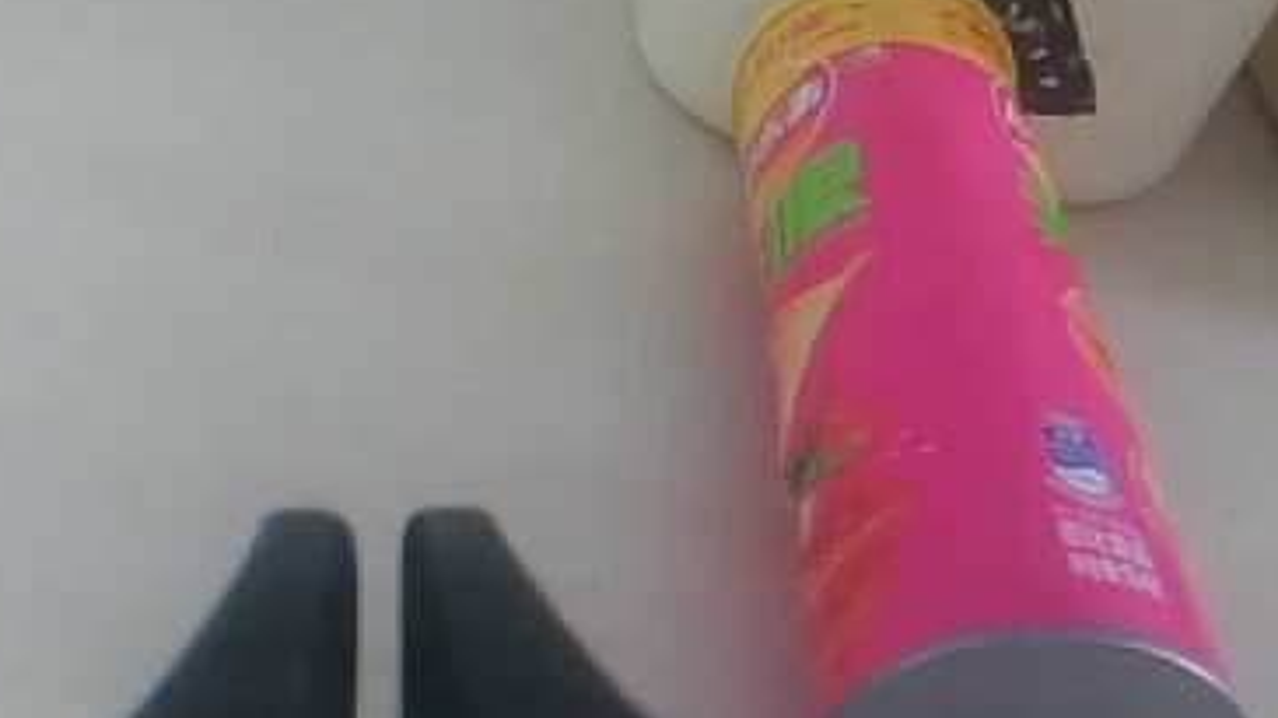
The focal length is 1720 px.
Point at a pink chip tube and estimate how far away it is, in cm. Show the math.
Pixel: (957, 422)
Edge pixels: (790, 482), (1118, 383)
Size in the image = √((1118 − 790)² + (482 − 383)²) = 343 px
Physical size ≈ 6.2 cm
Depth = focal length × physical size ÷ size in the image = 1720 × 6.2 ÷ 343 = 31.1 cm
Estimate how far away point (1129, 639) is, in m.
0.27
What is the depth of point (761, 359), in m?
0.41
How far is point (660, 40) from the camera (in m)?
0.48
